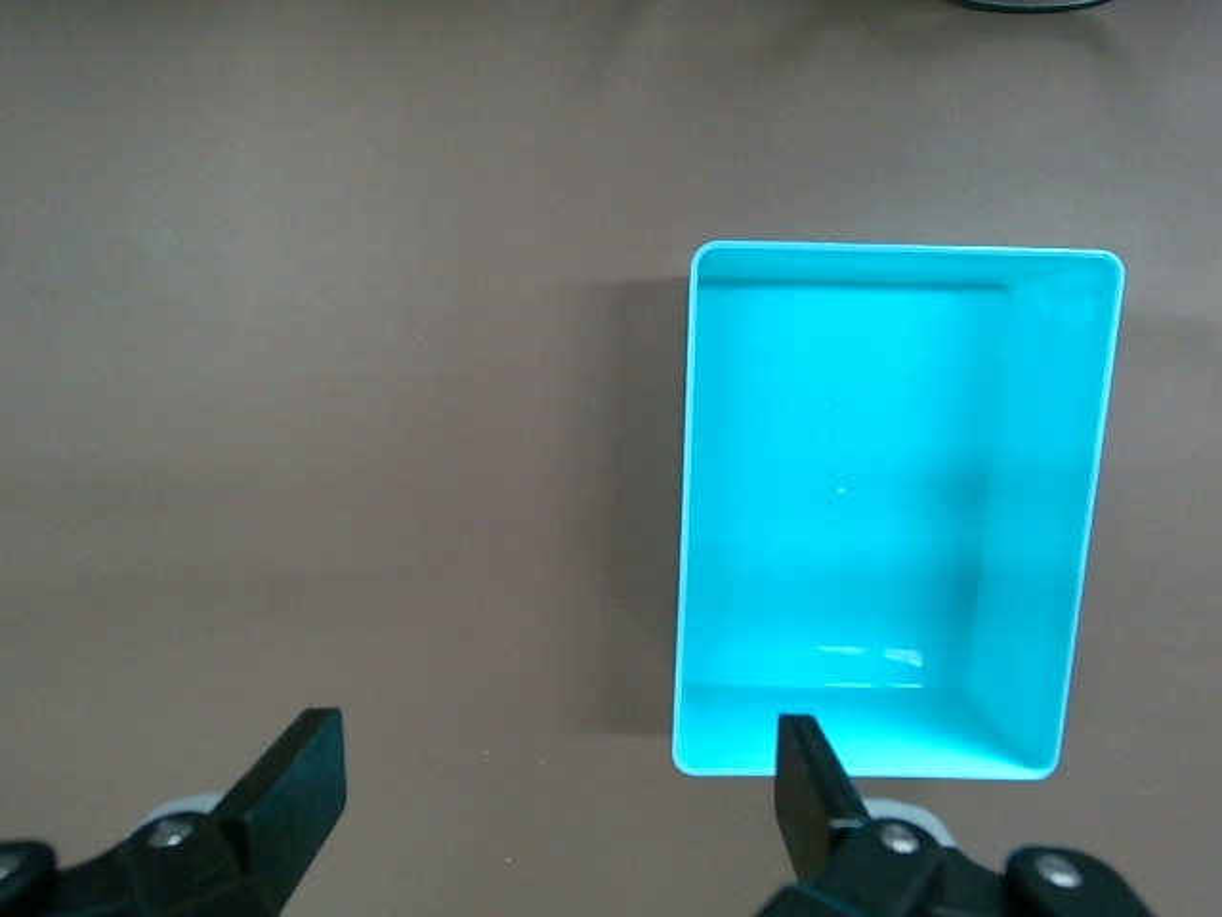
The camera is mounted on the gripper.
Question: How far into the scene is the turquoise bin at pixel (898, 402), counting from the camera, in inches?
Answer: 20.2 in

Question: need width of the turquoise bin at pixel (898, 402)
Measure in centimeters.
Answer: 24.8 cm

